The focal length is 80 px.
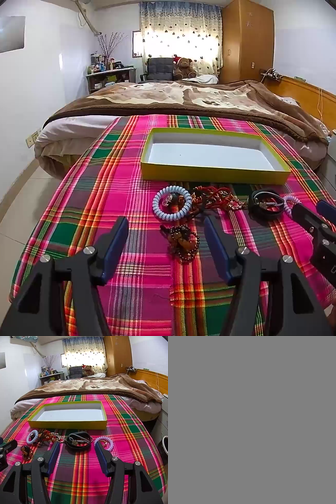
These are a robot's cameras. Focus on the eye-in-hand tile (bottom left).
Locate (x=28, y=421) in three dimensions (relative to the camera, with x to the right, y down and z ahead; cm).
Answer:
(-20.5, 0.2, 25.0)

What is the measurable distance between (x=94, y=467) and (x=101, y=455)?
86 mm

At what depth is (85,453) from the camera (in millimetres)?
182

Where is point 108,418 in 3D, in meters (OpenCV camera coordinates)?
(0.092, -0.006, 0.297)

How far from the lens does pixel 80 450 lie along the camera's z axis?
0.597 ft

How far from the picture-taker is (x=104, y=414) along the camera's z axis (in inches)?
10.69

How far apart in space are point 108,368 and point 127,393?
83.57 inches

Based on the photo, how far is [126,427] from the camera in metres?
0.252

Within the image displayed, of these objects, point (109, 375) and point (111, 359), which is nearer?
point (111, 359)

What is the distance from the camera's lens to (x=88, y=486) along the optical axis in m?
0.114

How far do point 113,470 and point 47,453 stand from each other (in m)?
0.073

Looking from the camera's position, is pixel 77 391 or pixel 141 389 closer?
pixel 77 391

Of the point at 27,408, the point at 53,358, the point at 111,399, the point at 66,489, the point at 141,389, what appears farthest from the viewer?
the point at 53,358

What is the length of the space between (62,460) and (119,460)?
138 millimetres

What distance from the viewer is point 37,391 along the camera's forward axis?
2.729 ft

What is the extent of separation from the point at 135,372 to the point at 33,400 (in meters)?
2.081

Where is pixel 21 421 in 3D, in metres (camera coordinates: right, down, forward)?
(-0.300, 0.005, 0.309)

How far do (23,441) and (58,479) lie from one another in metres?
0.181

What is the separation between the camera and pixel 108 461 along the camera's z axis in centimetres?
7.2

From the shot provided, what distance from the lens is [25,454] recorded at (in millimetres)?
157

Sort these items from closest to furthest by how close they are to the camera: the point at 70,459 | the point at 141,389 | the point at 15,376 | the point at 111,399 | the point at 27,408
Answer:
the point at 70,459
the point at 111,399
the point at 27,408
the point at 141,389
the point at 15,376

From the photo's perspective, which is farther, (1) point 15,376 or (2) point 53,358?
(2) point 53,358

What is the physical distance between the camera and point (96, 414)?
12.62 inches
